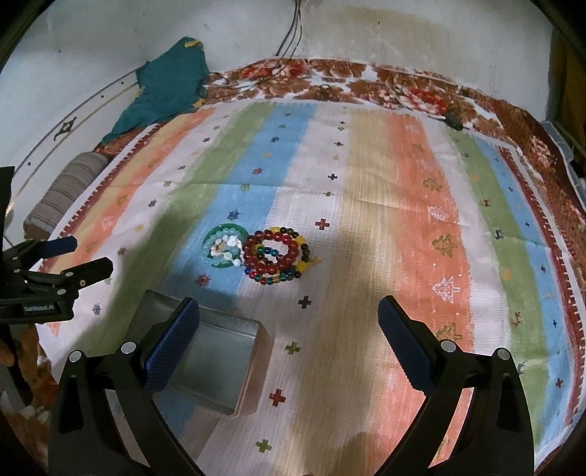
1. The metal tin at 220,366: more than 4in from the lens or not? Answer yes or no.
Yes.
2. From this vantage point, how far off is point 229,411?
13.2cm or so.
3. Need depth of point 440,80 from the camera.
Maybe 57.9cm.
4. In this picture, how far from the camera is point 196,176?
The camera is 42.0cm from point 196,176.
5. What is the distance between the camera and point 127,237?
Its depth is about 33.9cm.
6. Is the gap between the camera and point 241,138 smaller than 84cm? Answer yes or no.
Yes.
